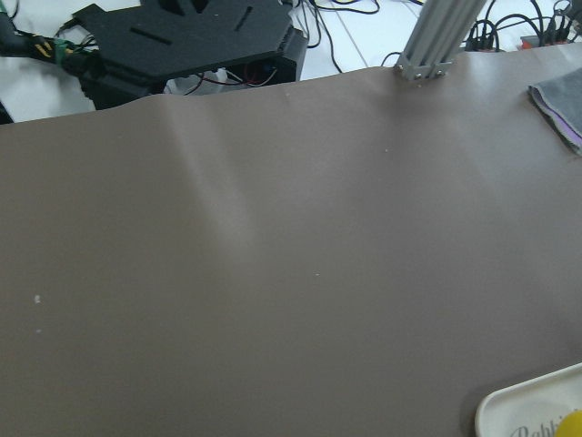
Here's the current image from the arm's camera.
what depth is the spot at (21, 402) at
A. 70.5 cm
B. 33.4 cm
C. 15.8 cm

B.

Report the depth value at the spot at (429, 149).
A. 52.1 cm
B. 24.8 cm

A.

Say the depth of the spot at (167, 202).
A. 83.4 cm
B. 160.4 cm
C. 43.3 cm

C.

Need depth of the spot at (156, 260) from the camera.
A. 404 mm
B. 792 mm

A.

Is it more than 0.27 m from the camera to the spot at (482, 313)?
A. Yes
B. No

A.

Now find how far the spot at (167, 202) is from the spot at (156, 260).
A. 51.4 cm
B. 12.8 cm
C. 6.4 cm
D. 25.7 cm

C.

